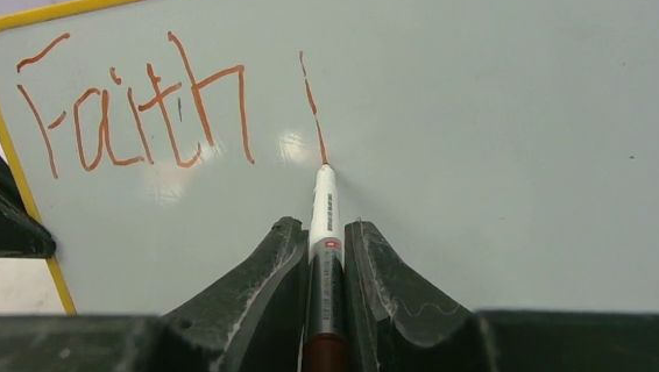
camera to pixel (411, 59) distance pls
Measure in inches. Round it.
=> 8 inches
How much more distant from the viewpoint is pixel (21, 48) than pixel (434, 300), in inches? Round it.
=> 6 inches
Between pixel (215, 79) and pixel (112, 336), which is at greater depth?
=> pixel (215, 79)
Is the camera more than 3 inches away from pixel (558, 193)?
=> yes
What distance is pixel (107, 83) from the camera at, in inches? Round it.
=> 10 inches
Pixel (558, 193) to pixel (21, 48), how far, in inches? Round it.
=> 10 inches
